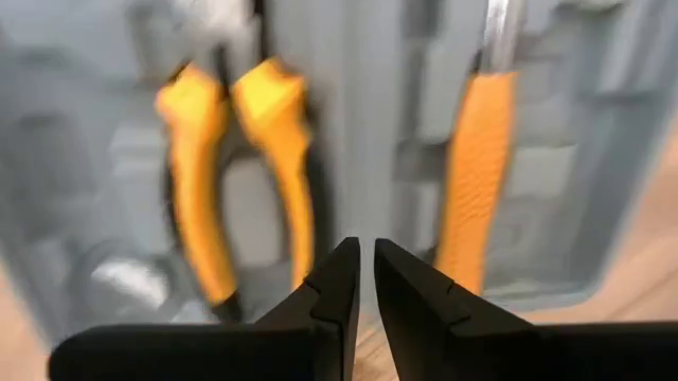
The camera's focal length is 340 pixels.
(1) Distance, the point at 184,100 to the pliers at pixel 197,169, in mm?
Solution: 22 millimetres
(2) Has the pliers at pixel 197,169 got more than 50 millimetres of space between it and the camera?
Solution: yes
(3) I'm trying to figure out if the point at 241,269 or the point at 210,97 is closer to the camera. Which?
Solution: the point at 210,97
